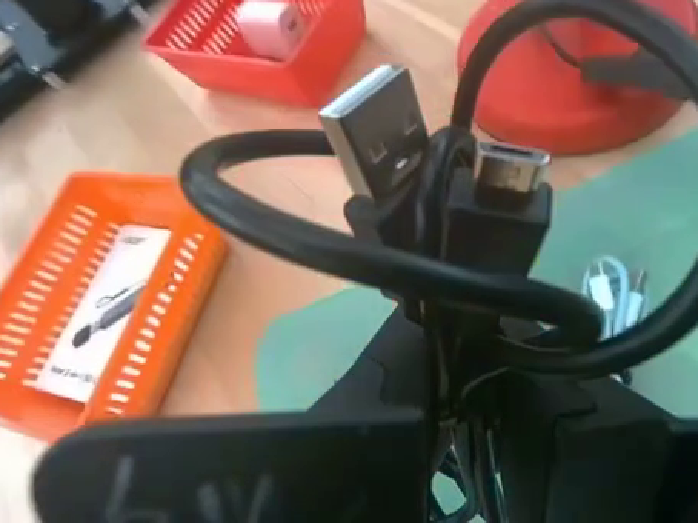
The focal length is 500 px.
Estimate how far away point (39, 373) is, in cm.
31.1
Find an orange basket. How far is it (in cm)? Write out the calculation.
Position in the image: (103, 200)
Edges: (15, 264), (177, 362)
Apparent size = sqrt((177 - 15)**2 + (362 - 264)**2) = 189 px
Physical size ~ 12.0 cm
Distance = focal length * physical size / apparent size = 500 * 12.0 / 189 = 31.7 cm
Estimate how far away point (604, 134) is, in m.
0.287
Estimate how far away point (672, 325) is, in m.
0.061
